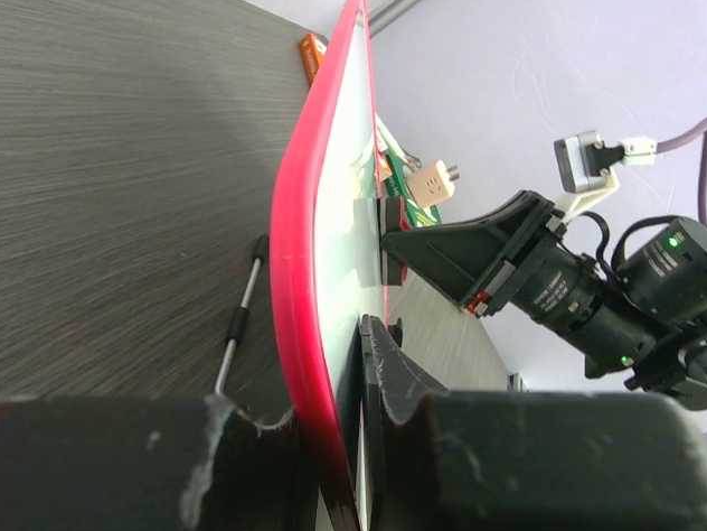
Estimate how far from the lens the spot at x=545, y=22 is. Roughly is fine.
I'd estimate 698 millimeters.
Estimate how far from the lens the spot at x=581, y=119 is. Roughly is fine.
I'd estimate 716 millimeters.
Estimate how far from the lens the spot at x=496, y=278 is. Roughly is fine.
I'd estimate 325 millimeters.
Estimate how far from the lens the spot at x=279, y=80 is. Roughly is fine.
I'd estimate 523 millimeters.
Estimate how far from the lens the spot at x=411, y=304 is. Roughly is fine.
I'd estimate 569 millimeters.
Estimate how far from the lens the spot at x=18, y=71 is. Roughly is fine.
I'd estimate 237 millimeters.
